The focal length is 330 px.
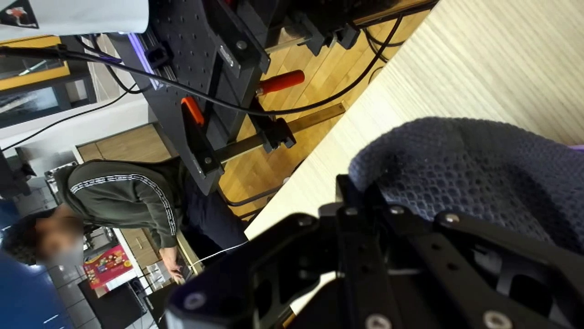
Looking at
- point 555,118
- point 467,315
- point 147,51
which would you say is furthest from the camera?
point 147,51

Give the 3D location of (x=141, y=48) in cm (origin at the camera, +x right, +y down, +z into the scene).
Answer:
(-19.7, -14.4, 42.7)

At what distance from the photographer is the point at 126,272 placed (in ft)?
9.716

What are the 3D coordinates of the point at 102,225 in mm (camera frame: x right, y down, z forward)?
(-959, 325, 1662)

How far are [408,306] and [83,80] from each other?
495.3cm

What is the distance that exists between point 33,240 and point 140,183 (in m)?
0.551

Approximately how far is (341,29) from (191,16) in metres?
0.157

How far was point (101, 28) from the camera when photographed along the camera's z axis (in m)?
0.360

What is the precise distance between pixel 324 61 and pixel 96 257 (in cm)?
278.4

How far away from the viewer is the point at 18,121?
339.9cm

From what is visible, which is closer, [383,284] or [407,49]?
[383,284]

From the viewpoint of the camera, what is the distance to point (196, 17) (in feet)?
1.094

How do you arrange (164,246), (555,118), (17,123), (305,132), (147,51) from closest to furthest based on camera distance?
1. (555,118)
2. (147,51)
3. (164,246)
4. (305,132)
5. (17,123)

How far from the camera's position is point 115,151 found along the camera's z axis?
132.37 inches

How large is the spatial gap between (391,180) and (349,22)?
18.8 centimetres

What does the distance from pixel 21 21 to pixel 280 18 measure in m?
0.236

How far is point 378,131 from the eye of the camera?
1.141 feet

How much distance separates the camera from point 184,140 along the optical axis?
54.8 cm

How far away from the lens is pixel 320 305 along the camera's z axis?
0.279 feet

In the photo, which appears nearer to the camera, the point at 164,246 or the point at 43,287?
the point at 164,246

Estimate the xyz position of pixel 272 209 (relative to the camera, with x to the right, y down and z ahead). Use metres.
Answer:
(-0.042, 0.091, 0.618)

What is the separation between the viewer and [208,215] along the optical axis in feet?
5.049

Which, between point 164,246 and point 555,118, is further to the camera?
point 164,246
